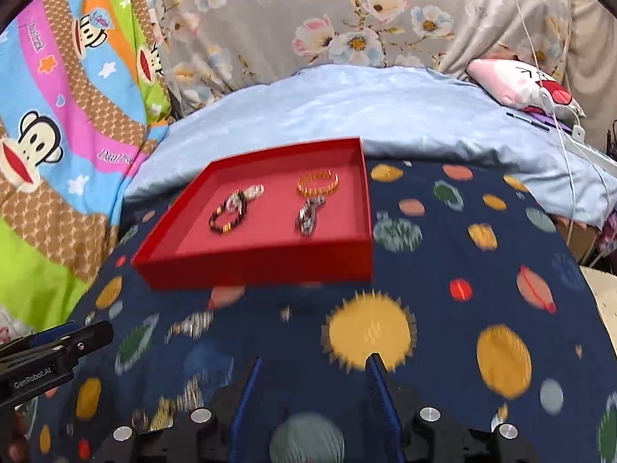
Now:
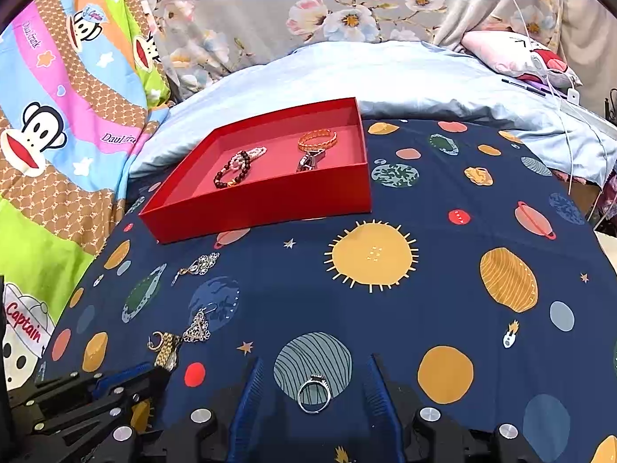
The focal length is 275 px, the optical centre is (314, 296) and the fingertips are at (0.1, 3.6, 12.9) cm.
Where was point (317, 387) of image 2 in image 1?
out of view
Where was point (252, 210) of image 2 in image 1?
[247, 271]
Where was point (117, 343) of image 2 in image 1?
[111, 395]
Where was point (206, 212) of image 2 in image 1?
[200, 268]
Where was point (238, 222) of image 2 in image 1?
[233, 280]
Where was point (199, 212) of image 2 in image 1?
[192, 267]
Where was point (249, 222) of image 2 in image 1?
[244, 281]
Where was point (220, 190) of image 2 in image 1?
[215, 247]
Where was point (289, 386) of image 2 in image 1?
out of view
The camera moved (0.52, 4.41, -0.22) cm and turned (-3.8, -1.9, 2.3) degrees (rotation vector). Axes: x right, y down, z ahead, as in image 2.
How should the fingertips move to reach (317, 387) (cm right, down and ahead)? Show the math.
Same point in image 1: out of view, so can't triangulate
Depth ≈ 15.6 cm
Right of the camera ≈ 0.2 cm
Down from the camera ≈ 5.4 cm
Offset = (right, down, depth) - fingertips = (0.2, 5.4, 15.6) - (0.1, 3.6, 12.9) = (0.1, 1.8, 2.7) cm
Is that point where the fingertips would close? no
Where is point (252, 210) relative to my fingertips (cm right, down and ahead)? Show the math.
Same point in image 1: (247, 271)
Lens distortion: too large to triangulate
Depth ≈ 23.7 cm
Right of the camera ≈ -5.7 cm
Down from the camera ≈ -7.8 cm
Offset = (right, down, depth) - fingertips = (-5.7, -7.8, 23.7) - (0.1, 3.6, 12.9) = (-5.8, -11.4, 10.8) cm
Is that point where the fingertips would close? no
